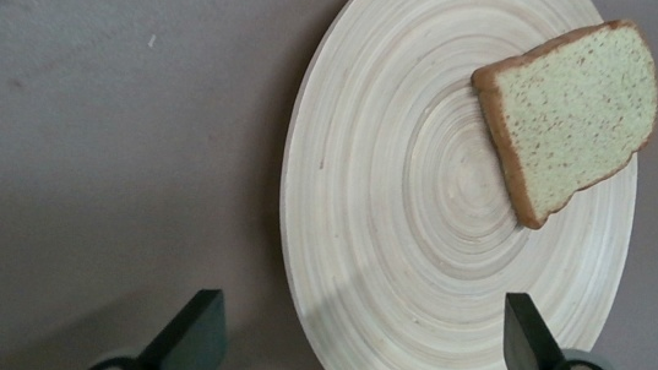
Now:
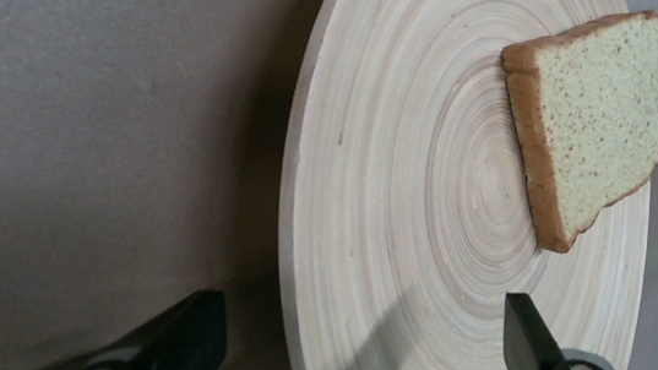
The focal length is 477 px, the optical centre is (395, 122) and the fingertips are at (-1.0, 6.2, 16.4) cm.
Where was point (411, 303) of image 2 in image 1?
[391, 267]
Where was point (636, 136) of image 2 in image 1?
[608, 130]
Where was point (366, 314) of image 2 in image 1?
[351, 273]
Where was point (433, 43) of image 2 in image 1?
[401, 83]
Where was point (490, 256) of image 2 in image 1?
[469, 233]
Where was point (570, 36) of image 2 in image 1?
[531, 56]
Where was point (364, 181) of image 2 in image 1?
[345, 189]
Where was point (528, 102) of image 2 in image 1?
[494, 113]
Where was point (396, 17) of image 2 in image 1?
[363, 75]
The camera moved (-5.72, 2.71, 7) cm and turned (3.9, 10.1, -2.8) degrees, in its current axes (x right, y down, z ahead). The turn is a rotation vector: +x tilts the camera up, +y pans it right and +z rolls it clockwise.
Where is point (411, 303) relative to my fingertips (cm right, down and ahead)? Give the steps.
Match in image 1: (391, 267)
Lens distortion: small
With the camera's turn undone = (391, 267) rotated by (-3.9, -10.1, 2.8) degrees = (296, 304)
Parallax in x = 296 − 411 = -115 px
Pixels from centre = 296 − 395 = -99 px
Depth = (focal length × move right − pixels from centre × move ahead) / parallax = (477 × (-5.72) − (-99) × 7) / (-115) = (-2728.44 − (-693)) / (-115) = -2035.44 / (-115) = 17.7 cm
Right of the camera = (x − centre x) × depth / focal length = (411 − 395) × 17.7 / 477 = 0.6 cm
Down from the camera = (y − centre y) × depth / focal length = (303 − 122) × 17.7 / 477 = 6.7 cm
Offset = (right, down, depth) − fingertips = (0.6, 6.7, 17.7) − (-1.0, 6.2, 16.4) = (1.6, 0.5, 1.3) cm
Is that point where the fingertips would close? maybe
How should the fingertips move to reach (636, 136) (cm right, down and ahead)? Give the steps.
Match in image 1: (608, 130)
Lens distortion: small
With the camera's turn undone = (608, 130) rotated by (-3.9, -10.1, 2.8) degrees = (513, 169)
Parallax in x = 513 − 636 = -123 px
Pixels from centre = 513 − 395 = 118 px
Depth = (focal length × move right − pixels from centre × move ahead) / parallax = (477 × (-5.72) − 118 × 7) / (-123) = (-2728.44 − 826) / (-123) = -3554.44 / (-123) = 28.9 cm
Right of the camera = (x − centre x) × depth / focal length = (636 − 395) × 28.9 / 477 = 14.6 cm
Down from the camera = (y − centre y) × depth / focal length = (136 − 122) × 28.9 / 477 = 0.8 cm
Offset = (right, down, depth) − fingertips = (14.6, 0.8, 28.9) − (-1.0, 6.2, 16.4) = (15.6, -5.4, 12.5) cm
Is that point where the fingertips would close? no
